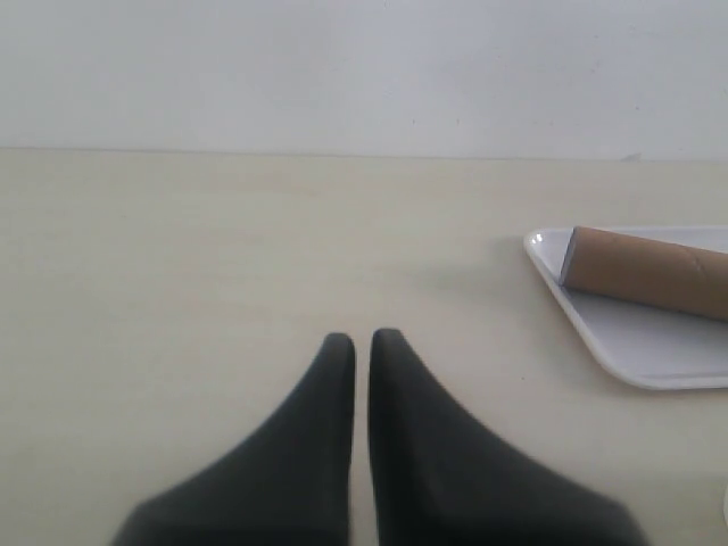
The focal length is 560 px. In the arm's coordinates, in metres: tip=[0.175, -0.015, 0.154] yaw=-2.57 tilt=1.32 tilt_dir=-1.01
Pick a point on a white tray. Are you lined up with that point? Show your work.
White tray: pixel (651, 347)
Going straight down, the gripper lands: below the image
Gap right in the image ≈ 0.210 m
Gap up in the image ≈ 0.205 m
Image right, in the arm's axes = (cos(yaw), sin(yaw)) = (cos(-2.57), sin(-2.57)) = (-0.841, -0.541)
Image up, in the arm's axes = (-sin(yaw), cos(yaw)) = (0.541, -0.841)
Move = gap right × image right + gap up × image up = 0.210 × (-0.841, -0.541) + 0.205 × (0.541, -0.841) = (-0.066, -0.286) m
New position = tip + move = (0.175, -0.015) + (-0.066, -0.286) = (0.109, -0.301) m
Length of the move = √((-0.066)² + (-0.286)²) = 0.294 m
Lined up (within 0.02 m)? 0.294 ≥ 0.02, so no
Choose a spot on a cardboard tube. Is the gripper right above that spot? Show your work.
Cardboard tube: pixel (666, 275)
Going straight down, the gripper lands: below the image
Gap right in the image ≈ 0.226 m
Gap up in the image ≈ 0.244 m
Image right, in the arm's axes = (cos(yaw), sin(yaw)) = (cos(-2.57), sin(-2.57)) = (-0.841, -0.541)
Image up, in the arm's axes = (-sin(yaw), cos(yaw)) = (0.541, -0.841)
Move = gap right × image right + gap up × image up = 0.226 × (-0.841, -0.541) + 0.244 × (0.541, -0.841) = (-0.058, -0.327) m
New position = tip + move = (0.175, -0.015) + (-0.058, -0.327) = (0.117, -0.342) m
Length of the move = √((-0.058)² + (-0.327)²) = 0.332 m
Lined up (within 0.02 m)? 0.332 ≥ 0.02, so no
